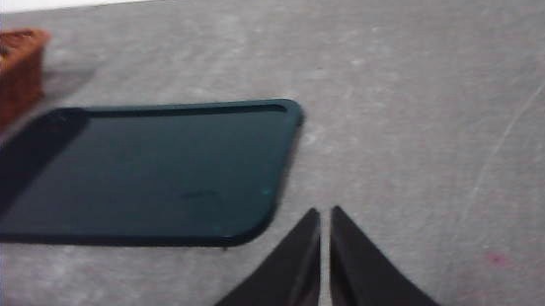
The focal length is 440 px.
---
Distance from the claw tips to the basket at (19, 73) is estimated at 0.439 m.
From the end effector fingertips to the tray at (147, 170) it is 0.268 m.
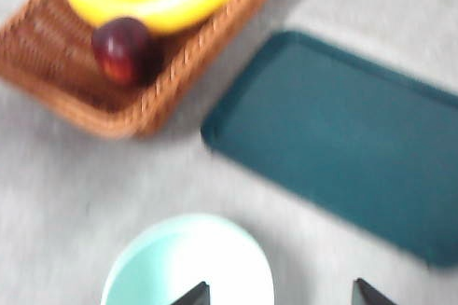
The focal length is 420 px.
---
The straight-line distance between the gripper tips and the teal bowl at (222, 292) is 0.230 m.
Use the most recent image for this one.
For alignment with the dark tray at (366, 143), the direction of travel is right.
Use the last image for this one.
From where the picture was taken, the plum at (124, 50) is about 0.374 m away.
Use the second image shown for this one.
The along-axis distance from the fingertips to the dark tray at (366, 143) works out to 0.267 m.
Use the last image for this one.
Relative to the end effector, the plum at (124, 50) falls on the left.
